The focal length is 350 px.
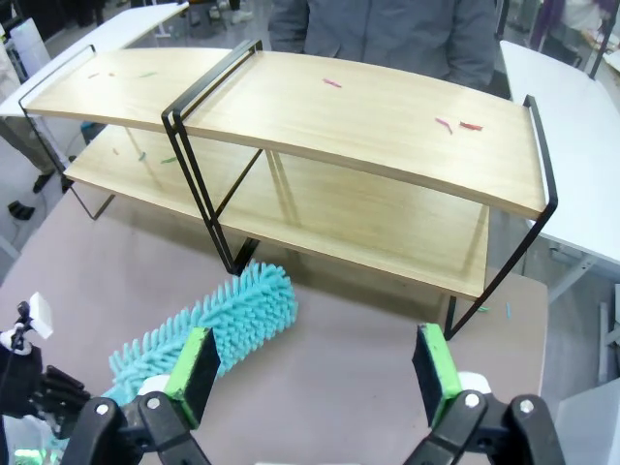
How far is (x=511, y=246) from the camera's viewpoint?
4.394 ft

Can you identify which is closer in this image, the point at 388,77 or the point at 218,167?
the point at 388,77

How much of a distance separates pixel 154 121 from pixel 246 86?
4.78 inches

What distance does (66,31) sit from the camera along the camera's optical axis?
348.5 centimetres

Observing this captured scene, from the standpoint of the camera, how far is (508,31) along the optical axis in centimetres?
289.7

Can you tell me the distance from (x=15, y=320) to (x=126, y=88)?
60.2cm

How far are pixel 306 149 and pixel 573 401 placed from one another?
4.418ft

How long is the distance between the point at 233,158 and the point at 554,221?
0.709 m

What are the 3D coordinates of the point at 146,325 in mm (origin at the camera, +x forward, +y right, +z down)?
(591, -304, 161)

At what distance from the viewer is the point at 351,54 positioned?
2.415 feet

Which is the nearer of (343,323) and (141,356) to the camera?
(141,356)

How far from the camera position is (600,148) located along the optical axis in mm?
823

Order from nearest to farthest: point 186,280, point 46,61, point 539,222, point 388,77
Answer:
point 539,222 → point 388,77 → point 186,280 → point 46,61

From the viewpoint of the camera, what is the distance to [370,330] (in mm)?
575

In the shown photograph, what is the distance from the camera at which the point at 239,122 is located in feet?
1.187

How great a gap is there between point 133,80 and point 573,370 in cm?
169.9

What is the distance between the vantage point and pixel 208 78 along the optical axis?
0.394 metres

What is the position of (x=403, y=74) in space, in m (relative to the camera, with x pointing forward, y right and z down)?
(0.413, 0.122, -0.217)

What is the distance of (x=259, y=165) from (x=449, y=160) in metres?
0.349

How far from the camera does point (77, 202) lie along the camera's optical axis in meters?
0.774

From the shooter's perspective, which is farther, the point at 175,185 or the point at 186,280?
the point at 186,280

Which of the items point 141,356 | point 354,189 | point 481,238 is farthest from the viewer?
point 354,189

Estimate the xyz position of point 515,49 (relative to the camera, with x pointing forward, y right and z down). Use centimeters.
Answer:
(117.8, 89.4, -82.5)
